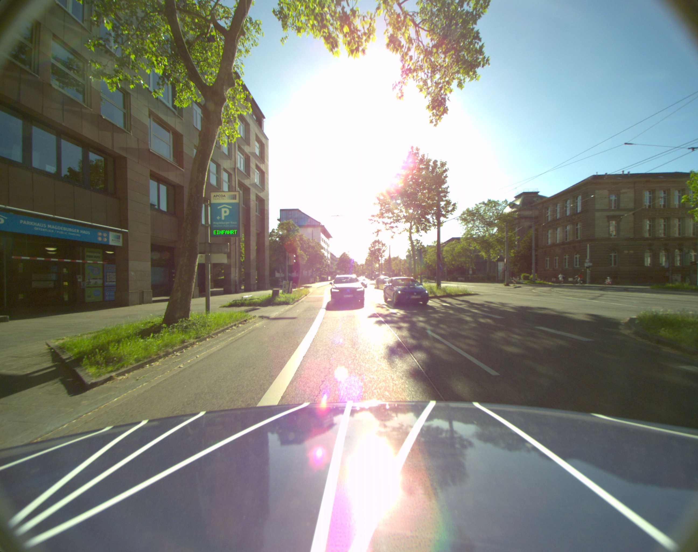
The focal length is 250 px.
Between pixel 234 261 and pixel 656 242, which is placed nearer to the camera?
pixel 234 261

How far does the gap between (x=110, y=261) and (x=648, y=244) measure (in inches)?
2616

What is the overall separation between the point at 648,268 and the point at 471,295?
149 feet

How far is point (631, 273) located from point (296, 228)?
54572 millimetres

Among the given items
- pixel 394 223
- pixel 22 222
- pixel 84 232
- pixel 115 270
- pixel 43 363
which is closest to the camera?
pixel 43 363

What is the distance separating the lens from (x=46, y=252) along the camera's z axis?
47.4ft

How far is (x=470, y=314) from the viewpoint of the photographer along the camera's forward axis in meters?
9.95

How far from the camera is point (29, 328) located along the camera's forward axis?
7.54m

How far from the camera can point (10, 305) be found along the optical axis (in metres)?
11.0

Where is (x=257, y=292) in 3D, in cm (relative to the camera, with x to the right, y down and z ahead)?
(-926, 137, 2436)

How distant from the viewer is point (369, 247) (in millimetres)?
67587

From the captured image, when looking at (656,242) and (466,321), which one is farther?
(656,242)

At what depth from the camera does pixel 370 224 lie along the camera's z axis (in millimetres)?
25245

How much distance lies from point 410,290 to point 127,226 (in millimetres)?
14515

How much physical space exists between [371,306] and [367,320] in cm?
441

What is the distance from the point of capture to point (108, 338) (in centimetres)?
617

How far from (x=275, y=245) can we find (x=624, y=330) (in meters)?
37.1

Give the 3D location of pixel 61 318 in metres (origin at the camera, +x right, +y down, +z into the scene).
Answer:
(-11.00, 1.51, 9.33)

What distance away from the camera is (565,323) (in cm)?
779

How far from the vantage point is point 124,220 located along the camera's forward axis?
39.0ft

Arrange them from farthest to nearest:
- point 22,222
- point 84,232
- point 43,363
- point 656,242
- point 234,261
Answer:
point 656,242, point 234,261, point 84,232, point 22,222, point 43,363

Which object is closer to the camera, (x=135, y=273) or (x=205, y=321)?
(x=205, y=321)

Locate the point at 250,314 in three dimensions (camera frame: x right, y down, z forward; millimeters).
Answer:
(-4464, 1592, 10939)
